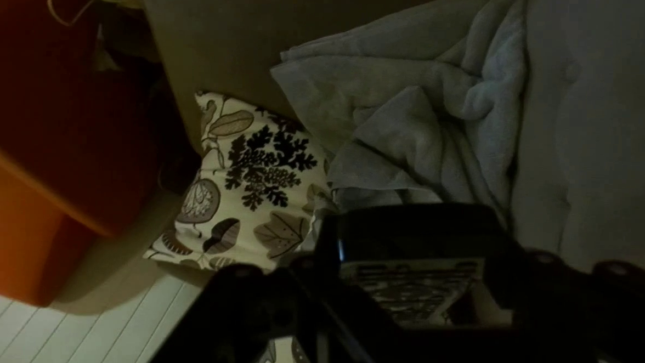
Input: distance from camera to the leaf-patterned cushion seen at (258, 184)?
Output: about 72.5 cm
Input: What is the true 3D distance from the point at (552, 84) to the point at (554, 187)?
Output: about 11.5 cm
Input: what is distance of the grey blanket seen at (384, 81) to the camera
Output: about 58.6 cm
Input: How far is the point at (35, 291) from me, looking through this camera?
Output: about 107.2 cm
